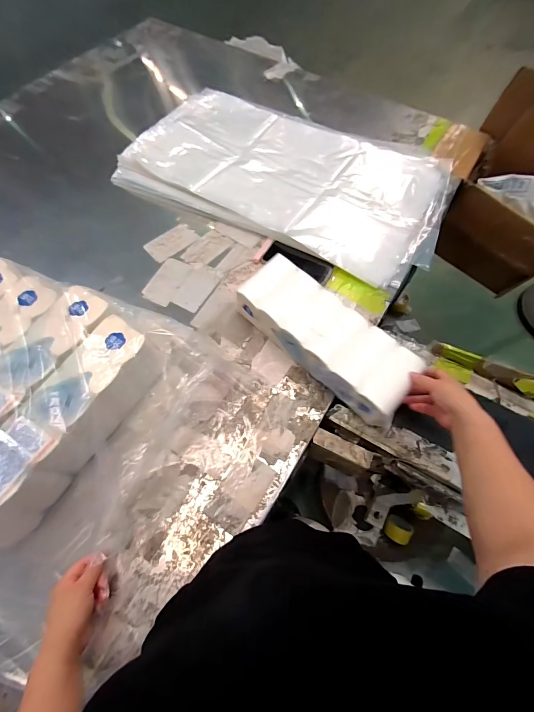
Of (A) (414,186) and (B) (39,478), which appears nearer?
(B) (39,478)

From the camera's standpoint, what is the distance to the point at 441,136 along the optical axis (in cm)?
100.7

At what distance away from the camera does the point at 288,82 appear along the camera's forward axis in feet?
3.873

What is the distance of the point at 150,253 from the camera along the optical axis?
0.818m

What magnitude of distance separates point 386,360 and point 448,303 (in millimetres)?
1126

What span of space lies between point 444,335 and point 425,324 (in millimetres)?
97

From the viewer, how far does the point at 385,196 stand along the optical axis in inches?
35.98

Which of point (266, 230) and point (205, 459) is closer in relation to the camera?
point (205, 459)

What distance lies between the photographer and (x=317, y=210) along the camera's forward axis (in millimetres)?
847

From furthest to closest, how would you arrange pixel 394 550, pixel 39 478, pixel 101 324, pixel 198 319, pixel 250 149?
pixel 394 550, pixel 250 149, pixel 198 319, pixel 101 324, pixel 39 478

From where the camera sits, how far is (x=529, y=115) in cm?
92.6

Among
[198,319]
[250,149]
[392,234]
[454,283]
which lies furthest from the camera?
[454,283]

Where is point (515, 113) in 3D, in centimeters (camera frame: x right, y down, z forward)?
(68.9, -67.4, 93.0)

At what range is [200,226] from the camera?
33.79 inches

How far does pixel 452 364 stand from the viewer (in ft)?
2.273

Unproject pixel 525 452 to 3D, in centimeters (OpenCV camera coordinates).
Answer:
(47.7, 17.8, 61.9)

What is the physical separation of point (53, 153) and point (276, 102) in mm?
718

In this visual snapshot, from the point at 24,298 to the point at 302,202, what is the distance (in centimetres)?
65.0

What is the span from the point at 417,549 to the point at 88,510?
45.66 inches

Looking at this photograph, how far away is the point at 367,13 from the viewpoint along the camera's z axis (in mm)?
2054

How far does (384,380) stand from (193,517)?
40.3 cm

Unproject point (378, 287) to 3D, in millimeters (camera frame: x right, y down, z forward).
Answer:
(254, -156, 768)

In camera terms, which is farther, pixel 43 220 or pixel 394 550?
pixel 394 550
